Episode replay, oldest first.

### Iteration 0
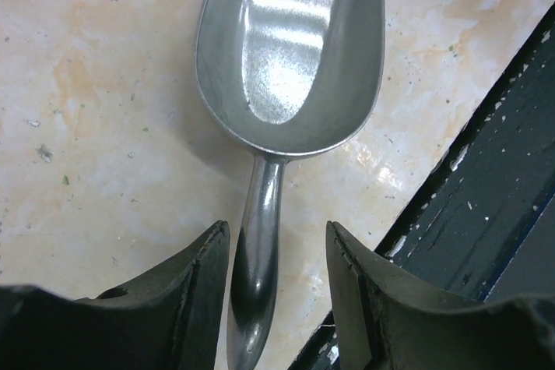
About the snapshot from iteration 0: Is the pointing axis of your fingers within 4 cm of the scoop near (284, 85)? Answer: Yep

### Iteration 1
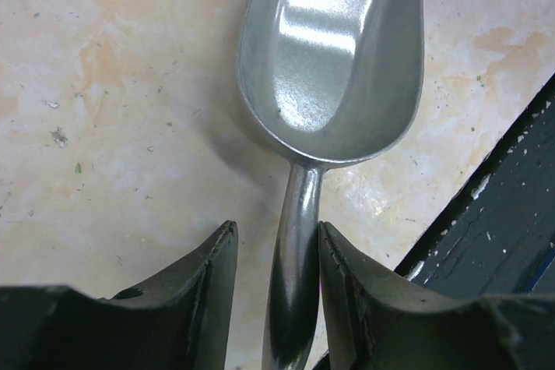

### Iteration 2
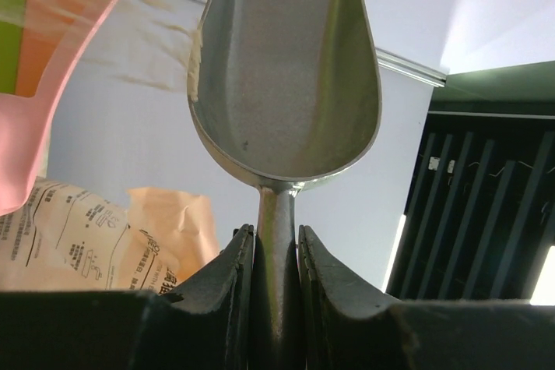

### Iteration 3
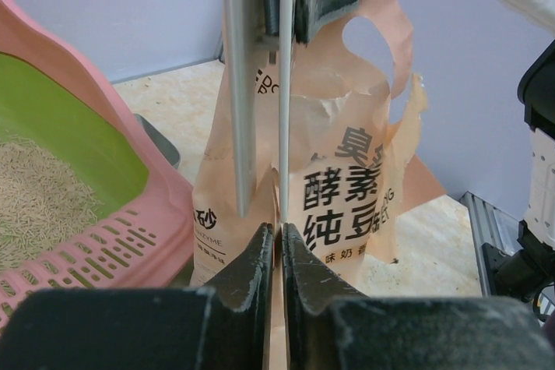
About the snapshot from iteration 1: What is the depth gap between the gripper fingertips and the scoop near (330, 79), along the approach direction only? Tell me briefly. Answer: About 6.7 cm.
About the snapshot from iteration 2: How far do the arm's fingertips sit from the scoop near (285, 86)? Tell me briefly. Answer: I estimate 7.1 cm.
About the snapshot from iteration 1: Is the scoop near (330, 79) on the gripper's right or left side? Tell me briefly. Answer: From what I can see, right.
